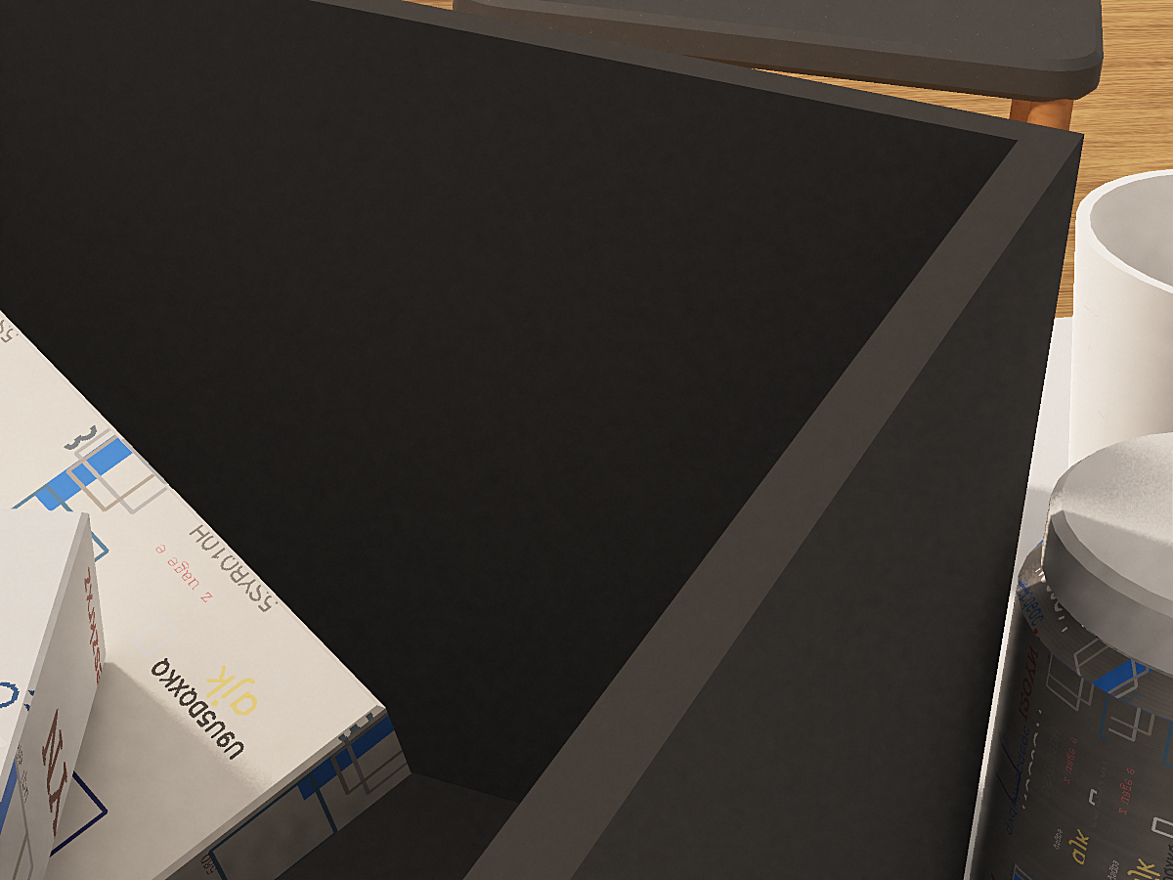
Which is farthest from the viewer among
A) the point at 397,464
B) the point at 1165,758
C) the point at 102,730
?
the point at 397,464

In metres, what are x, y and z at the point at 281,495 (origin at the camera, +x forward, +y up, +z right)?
(0.567, -0.011, -0.064)

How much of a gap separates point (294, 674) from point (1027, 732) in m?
0.180

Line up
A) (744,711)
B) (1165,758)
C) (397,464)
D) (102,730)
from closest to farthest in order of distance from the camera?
(744,711) < (102,730) < (1165,758) < (397,464)

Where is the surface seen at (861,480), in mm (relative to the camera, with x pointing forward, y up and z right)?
(368, -5, 37)

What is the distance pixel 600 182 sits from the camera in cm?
51.0

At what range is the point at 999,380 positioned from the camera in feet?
1.495

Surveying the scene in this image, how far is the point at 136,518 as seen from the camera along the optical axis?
1.338ft

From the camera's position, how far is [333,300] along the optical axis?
543mm

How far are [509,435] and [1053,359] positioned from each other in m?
0.303

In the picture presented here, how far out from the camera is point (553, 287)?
1.715 feet

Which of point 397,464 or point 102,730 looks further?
point 397,464

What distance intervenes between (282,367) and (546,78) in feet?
0.295

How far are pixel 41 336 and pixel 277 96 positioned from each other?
0.084m

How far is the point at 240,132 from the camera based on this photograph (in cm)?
53.4

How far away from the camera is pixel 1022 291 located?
0.457 m

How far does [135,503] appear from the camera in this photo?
410mm

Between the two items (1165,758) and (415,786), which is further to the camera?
(415,786)

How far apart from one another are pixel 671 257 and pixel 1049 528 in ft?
0.287

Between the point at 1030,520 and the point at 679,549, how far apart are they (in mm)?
201

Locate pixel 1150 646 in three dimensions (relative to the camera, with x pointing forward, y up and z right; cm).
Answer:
(48.7, -3.7, 10.1)

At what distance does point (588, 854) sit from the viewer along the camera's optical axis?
28.1 centimetres

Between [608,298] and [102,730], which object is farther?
[608,298]
